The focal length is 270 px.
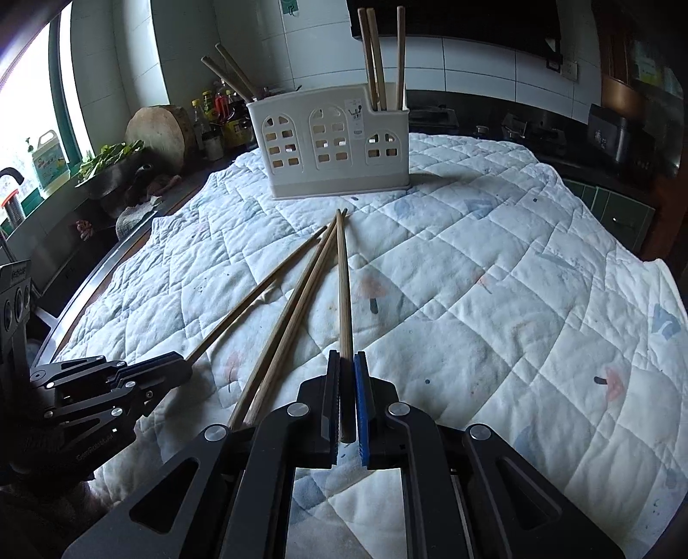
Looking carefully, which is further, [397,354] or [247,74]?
[247,74]

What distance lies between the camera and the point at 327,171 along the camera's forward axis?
304mm

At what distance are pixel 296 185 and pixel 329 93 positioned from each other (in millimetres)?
129

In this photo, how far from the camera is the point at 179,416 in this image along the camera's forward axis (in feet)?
0.459

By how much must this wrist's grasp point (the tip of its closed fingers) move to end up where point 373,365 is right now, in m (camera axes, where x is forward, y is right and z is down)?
(0.025, 0.018, 0.007)

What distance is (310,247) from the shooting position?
0.807ft

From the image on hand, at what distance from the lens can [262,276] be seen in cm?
22.7

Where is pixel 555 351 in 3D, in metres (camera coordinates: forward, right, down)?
(0.136, 0.147, 0.040)

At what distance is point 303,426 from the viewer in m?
0.075

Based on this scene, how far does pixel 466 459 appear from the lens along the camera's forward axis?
0.061m

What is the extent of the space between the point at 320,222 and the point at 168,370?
208 millimetres

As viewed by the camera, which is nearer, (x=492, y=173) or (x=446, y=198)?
(x=446, y=198)

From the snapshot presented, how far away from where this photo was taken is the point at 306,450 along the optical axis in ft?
0.217

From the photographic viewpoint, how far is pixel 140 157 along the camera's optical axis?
561 mm

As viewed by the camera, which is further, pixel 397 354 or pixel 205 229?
pixel 205 229

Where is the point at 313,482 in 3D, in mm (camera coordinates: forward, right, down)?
(110, -15, 96)

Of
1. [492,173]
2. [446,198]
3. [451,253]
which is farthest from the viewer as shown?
[492,173]

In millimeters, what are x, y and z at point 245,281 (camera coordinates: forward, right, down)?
(227, -87, -11)

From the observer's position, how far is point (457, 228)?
0.801ft

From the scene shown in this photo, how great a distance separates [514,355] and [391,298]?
0.317 feet

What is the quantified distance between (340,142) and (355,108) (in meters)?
0.047

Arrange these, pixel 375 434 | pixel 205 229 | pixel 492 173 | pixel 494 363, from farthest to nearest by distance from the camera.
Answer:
pixel 492 173
pixel 205 229
pixel 494 363
pixel 375 434

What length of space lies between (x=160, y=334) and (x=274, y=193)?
0.773 feet

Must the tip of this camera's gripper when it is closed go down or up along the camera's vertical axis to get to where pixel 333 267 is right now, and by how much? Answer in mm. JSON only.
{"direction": "up", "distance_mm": 58}

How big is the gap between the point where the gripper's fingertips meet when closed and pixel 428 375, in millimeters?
53

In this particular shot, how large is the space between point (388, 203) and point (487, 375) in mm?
223

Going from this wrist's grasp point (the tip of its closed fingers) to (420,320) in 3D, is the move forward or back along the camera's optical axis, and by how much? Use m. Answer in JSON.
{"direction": "forward", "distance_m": 0.045}
